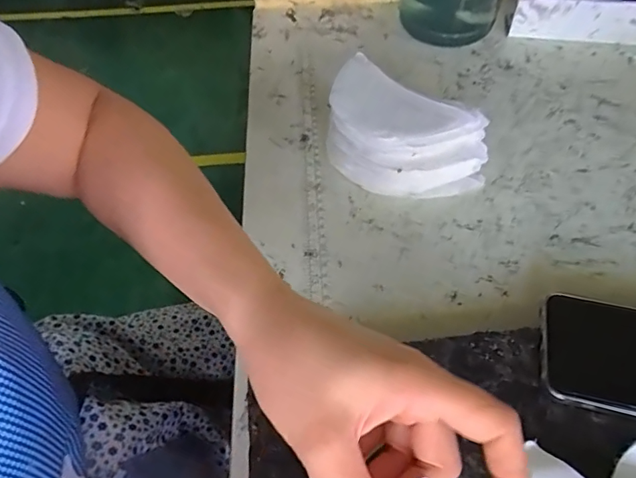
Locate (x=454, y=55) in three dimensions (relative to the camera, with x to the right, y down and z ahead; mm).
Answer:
(165, -220, 551)

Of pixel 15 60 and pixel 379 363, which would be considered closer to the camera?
pixel 379 363

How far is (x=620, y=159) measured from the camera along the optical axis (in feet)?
1.445

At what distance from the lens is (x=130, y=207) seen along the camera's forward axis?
0.921 ft

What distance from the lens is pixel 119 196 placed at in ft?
0.938

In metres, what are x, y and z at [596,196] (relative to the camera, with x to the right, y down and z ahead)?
(0.255, -0.039, 0.415)

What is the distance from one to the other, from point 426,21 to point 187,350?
462 millimetres

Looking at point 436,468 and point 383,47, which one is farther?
point 383,47

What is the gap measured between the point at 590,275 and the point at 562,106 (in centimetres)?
21.3

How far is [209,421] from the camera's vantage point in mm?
445

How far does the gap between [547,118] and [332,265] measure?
0.292 metres

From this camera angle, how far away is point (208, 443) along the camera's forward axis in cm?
44.8

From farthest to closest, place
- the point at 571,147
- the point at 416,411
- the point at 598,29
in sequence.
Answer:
the point at 598,29 → the point at 571,147 → the point at 416,411

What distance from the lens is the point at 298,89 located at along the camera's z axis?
52.3cm

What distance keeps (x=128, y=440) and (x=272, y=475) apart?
144mm

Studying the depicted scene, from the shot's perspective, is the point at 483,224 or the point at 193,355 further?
the point at 193,355

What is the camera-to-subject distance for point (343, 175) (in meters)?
0.437

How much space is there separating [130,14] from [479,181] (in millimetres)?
2232

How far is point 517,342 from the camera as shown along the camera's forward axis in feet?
1.045

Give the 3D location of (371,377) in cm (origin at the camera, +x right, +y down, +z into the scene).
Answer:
(2.4, 6.0, 20.1)

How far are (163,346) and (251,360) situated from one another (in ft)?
0.967

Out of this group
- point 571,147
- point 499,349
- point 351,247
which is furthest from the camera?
point 571,147

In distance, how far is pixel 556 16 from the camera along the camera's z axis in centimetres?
53.3
